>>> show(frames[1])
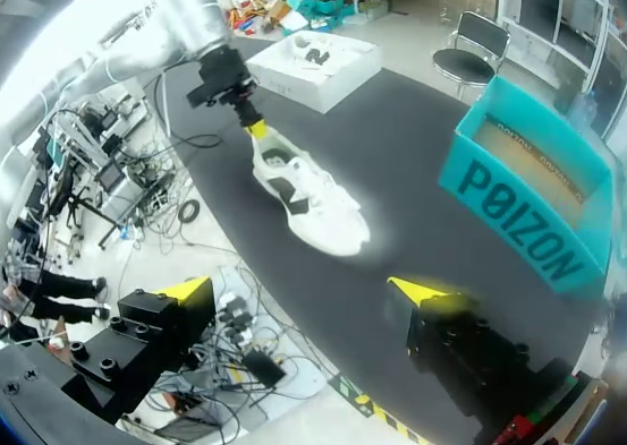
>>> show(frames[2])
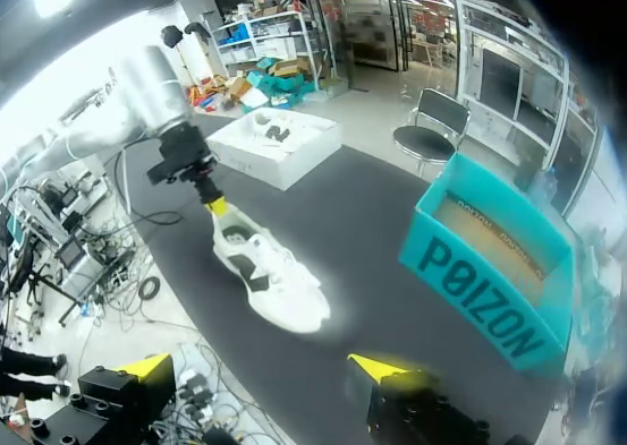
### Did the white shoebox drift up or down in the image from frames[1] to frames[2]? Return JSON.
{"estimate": "down"}

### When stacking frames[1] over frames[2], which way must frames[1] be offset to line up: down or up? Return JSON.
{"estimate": "down"}

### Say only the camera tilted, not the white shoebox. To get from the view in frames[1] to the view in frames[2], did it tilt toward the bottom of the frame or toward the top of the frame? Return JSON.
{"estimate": "toward the top of the frame"}

